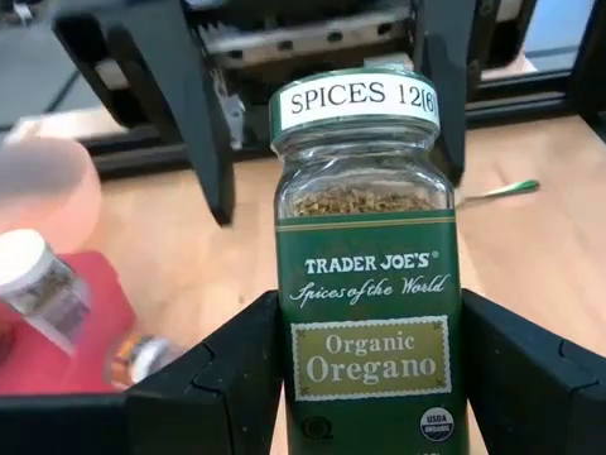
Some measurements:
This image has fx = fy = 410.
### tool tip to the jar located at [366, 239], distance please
3.0 cm away.

